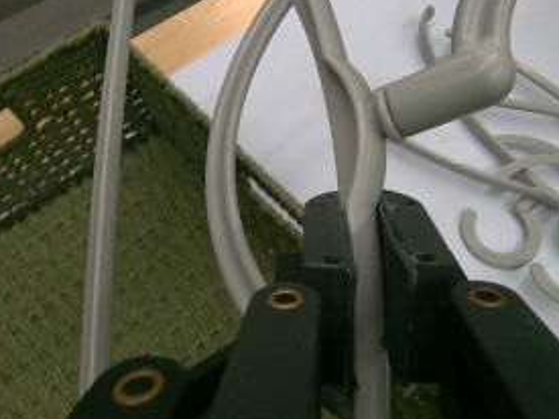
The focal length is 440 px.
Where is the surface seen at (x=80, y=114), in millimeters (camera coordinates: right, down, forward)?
(-154, -74, 353)

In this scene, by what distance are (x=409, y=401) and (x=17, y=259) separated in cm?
30.8

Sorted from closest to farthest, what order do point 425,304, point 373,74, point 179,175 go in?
1. point 425,304
2. point 179,175
3. point 373,74

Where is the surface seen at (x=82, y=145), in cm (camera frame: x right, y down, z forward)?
(-16.1, -5.3, 37.5)

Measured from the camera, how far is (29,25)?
1382mm

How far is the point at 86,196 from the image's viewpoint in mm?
376

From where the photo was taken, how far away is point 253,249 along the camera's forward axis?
349 mm

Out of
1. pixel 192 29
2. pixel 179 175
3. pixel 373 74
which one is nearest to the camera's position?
pixel 179 175

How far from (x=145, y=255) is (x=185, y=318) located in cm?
6.1

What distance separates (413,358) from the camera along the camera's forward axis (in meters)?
0.073

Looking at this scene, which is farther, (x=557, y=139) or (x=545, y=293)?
(x=557, y=139)

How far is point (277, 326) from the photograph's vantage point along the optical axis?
0.063 metres

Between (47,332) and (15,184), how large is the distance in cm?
11.9

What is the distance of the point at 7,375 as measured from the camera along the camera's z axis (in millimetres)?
315

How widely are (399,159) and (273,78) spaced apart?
15.1 centimetres

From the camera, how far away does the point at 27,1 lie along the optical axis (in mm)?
1435

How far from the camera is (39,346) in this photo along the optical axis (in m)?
0.323

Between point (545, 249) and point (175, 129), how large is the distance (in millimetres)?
310

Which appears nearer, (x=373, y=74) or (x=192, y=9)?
(x=373, y=74)

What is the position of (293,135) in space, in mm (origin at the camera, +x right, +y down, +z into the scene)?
(14, -68, 406)

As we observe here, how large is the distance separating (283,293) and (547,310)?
32.8 cm

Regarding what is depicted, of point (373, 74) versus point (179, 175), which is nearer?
point (179, 175)

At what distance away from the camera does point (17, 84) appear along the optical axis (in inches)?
11.88
